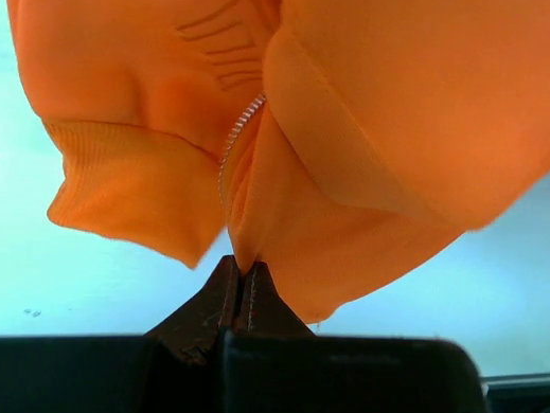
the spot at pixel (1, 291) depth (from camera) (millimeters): 229
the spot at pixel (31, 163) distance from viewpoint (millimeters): 200
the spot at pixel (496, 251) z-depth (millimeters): 313
